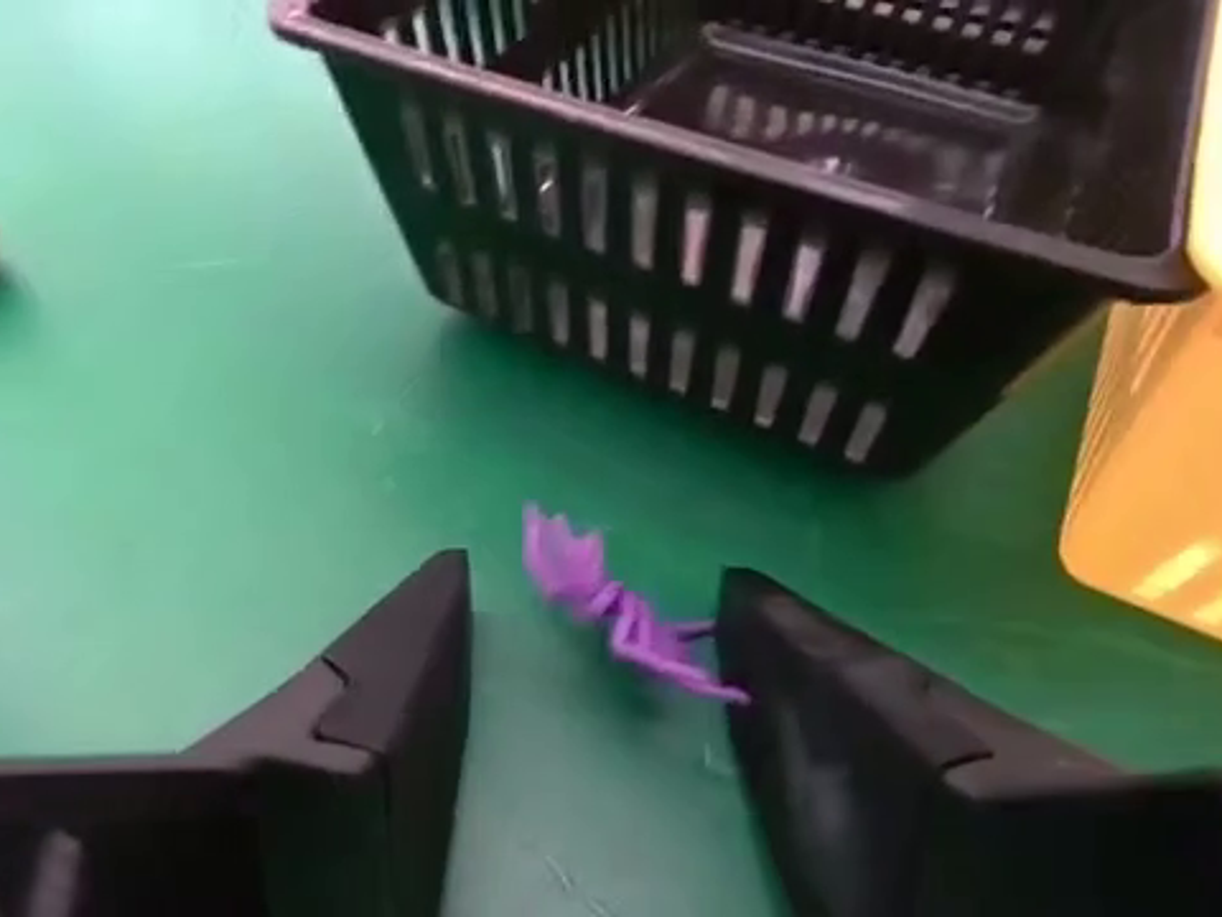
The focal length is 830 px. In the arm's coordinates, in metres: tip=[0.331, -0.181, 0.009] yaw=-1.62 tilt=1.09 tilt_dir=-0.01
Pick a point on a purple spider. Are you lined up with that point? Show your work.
Purple spider: at (604, 612)
Going straight down, the gripper lands at: (608, 606)
Error right in the picture ≈ 0.000 m
Error up in the picture ≈ -0.001 m
Picture right, in the arm's axes = (cos(yaw), sin(yaw)) = (cos(-1.62), sin(-1.62)) = (-0.049, -0.999)
Picture up, in the arm's axes = (-sin(yaw), cos(yaw)) = (0.999, -0.049)
Move = error right × picture right + error up × picture up = 0.000 × (-0.049, -0.999) + (-0.001) × (0.999, -0.049) = (-0.001, 0.000) m
Target = tip + move = (0.331, -0.181) + (-0.001, 0.000) = (0.330, -0.181) m
Distance to move = √((-0.001)² + 0.000²) = 0.001 m
Lined up (within 0.02 m)? 0.001 < 0.02, so yes
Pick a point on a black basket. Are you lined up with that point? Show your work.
Black basket: at (777, 177)
Going straight down, the gripper lands at: (608, 606)
Error right in the picture ≈ 0.019 m
Error up in the picture ≈ 0.017 m
Picture right, in the arm's axes = (cos(yaw), sin(yaw)) = (cos(-1.62), sin(-1.62)) = (-0.049, -0.999)
Picture up, in the arm's axes = (-sin(yaw), cos(yaw)) = (0.999, -0.049)
Move = error right × picture right + error up × picture up = 0.019 × (-0.049, -0.999) + 0.017 × (0.999, -0.049) = (0.016, -0.020) m
Target = tip + move = (0.331, -0.181) + (0.016, -0.020) = (0.347, -0.201) m
Distance to move = √(0.016² + (-0.020)²) = 0.026 m
Lined up (within 0.02 m)? 0.026 ≥ 0.02, so no
